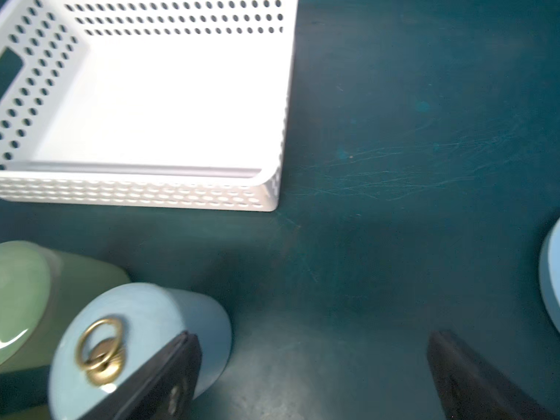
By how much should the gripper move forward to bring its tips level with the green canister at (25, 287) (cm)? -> Estimated 6.2 cm.
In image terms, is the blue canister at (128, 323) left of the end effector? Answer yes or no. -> yes
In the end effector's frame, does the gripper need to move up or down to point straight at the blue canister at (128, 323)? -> In the end effector's frame, pointing straight at the blue canister at (128, 323) requires the gripper to move down.
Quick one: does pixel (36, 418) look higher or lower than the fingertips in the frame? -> In the frame, pixel (36, 418) appears lower than the fingertips.
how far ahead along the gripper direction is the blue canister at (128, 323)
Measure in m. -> About 0.041 m along the axis.
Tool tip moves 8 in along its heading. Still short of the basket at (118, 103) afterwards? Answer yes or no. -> yes
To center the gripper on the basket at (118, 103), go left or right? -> I'd say left.
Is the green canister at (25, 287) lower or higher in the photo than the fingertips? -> The green canister at (25, 287) is higher in the photo.
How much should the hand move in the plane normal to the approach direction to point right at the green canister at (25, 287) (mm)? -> Move 190 mm to the left and 29 mm down.
